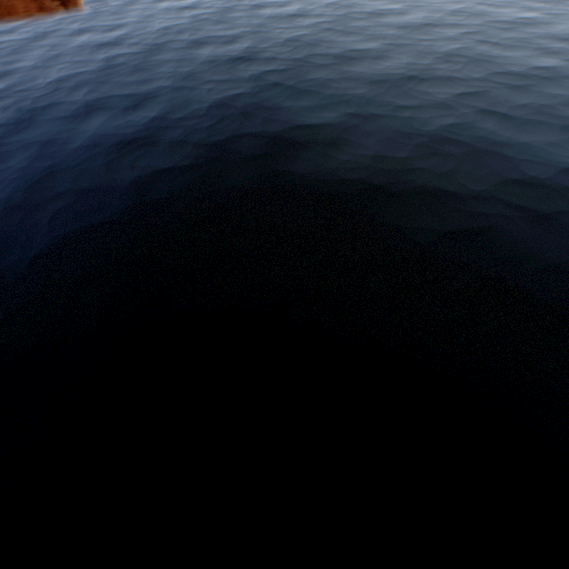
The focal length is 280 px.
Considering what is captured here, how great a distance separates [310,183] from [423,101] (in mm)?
16598

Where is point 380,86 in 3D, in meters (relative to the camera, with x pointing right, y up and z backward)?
(9.79, 20.08, -28.88)

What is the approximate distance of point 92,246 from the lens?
16734 mm

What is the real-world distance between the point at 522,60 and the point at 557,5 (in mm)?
28300

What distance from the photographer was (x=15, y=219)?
18.4m

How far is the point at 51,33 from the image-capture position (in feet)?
139

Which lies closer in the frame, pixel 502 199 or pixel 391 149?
pixel 502 199

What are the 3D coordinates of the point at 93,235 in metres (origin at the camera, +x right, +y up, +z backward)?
(-11.59, 3.00, -17.30)

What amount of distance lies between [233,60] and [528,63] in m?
33.3

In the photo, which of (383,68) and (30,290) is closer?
(30,290)

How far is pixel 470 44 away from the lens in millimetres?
35375

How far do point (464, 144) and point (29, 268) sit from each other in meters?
30.7

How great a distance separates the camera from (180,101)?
27891mm

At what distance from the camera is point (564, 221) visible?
17.1 meters

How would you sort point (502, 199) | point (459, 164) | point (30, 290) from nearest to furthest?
point (30, 290)
point (502, 199)
point (459, 164)

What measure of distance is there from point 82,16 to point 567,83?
2742 inches

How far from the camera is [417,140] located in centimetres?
2272

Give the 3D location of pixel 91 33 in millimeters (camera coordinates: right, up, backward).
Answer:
(-28589, 37133, -42062)

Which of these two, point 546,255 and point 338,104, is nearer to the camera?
point 546,255

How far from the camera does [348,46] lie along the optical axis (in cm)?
3600

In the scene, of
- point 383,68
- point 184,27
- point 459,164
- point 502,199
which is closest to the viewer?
point 502,199

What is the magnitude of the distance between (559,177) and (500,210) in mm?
6265

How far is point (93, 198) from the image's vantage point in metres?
19.4
